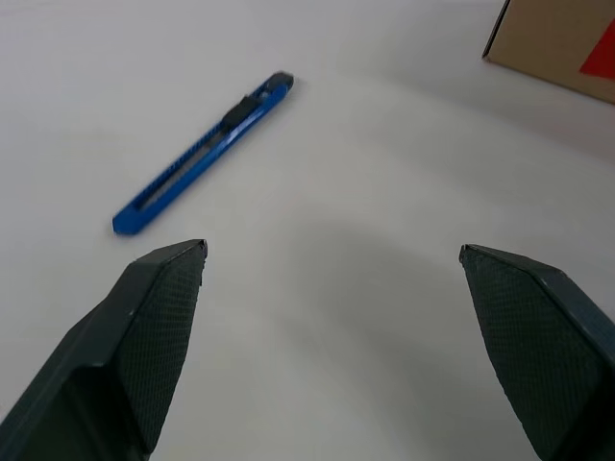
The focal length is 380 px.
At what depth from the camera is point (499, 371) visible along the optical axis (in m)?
0.08

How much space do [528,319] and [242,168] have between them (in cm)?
13.6

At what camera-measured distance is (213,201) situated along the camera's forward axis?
0.17 m

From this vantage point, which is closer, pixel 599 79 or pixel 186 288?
pixel 186 288

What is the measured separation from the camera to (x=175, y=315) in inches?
3.09

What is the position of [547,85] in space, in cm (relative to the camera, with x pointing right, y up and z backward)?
(12.5, 7.7, -19.5)

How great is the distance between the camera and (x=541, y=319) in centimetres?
7.0

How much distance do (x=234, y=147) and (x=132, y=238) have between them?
0.07m

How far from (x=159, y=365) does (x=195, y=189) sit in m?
0.11

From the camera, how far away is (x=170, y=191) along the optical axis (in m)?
0.17

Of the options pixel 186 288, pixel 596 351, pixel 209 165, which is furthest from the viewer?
pixel 209 165

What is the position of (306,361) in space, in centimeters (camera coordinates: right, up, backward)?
(0.0, -3.9, -11.4)

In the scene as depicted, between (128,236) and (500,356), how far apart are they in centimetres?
14.5

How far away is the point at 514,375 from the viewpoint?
0.07 metres

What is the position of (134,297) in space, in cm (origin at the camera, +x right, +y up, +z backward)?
(-3.0, -1.1, -6.6)

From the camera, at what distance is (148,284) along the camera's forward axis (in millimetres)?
68

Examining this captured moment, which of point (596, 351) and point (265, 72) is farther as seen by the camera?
point (265, 72)

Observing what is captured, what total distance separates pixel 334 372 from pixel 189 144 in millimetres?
134

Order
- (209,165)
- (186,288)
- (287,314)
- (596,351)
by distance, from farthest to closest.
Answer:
(209,165) → (287,314) → (186,288) → (596,351)

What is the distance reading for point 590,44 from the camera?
185 millimetres

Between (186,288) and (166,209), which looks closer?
(186,288)

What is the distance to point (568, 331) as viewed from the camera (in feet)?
0.21

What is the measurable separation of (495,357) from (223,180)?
0.13 meters
